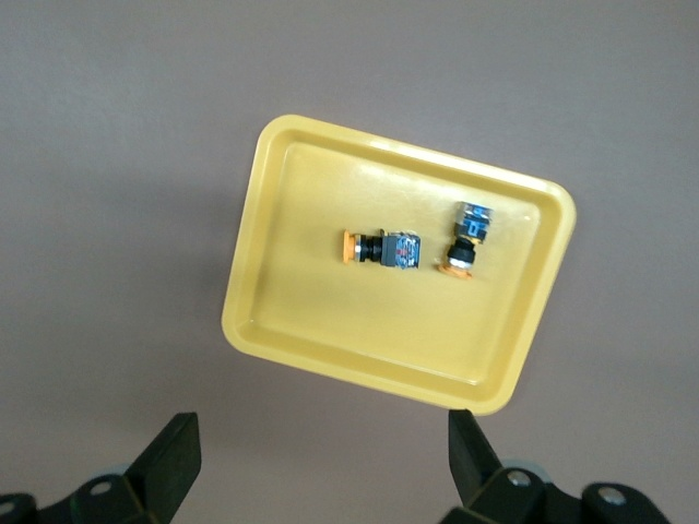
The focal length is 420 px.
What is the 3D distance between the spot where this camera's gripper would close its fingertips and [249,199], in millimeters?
323

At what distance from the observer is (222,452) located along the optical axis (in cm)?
52.9

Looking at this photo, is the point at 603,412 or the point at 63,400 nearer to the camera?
the point at 603,412

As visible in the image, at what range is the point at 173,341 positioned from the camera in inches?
19.90

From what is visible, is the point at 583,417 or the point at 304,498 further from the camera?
the point at 304,498

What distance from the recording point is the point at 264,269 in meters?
0.482

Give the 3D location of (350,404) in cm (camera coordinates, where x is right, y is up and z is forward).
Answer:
(-0.2, -16.8, 50.5)

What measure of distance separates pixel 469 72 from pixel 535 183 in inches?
5.18

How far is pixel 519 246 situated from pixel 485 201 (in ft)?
0.202

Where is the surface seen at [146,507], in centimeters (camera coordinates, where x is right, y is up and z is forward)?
(-5.5, -6.5, 11.1)

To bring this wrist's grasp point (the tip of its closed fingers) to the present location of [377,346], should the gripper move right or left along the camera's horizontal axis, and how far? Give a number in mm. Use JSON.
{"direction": "right", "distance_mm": 40}

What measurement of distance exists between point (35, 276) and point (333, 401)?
1.271 ft

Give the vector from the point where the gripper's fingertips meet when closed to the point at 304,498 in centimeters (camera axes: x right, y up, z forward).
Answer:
(-5.0, -23.8, 36.9)

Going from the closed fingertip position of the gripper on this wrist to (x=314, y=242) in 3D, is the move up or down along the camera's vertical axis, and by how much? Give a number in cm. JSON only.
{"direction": "up", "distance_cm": 8.3}

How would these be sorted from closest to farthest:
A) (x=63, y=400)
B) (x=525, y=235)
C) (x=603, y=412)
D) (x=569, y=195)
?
(x=569, y=195) → (x=525, y=235) → (x=603, y=412) → (x=63, y=400)

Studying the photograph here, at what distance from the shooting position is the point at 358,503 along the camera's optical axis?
0.529 m

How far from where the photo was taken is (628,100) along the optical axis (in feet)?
1.383

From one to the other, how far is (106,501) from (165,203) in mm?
425

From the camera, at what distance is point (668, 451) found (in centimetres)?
48.9

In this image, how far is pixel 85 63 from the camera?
451 mm

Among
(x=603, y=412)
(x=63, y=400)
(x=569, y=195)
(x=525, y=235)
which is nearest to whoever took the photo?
(x=569, y=195)

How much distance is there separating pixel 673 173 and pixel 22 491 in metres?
0.876

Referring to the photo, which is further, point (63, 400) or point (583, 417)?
point (63, 400)

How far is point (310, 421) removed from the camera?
51.3 centimetres

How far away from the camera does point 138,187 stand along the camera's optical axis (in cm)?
47.3

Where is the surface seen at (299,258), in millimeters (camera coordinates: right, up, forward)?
(-59, 6, 477)

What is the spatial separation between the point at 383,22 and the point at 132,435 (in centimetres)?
56.8
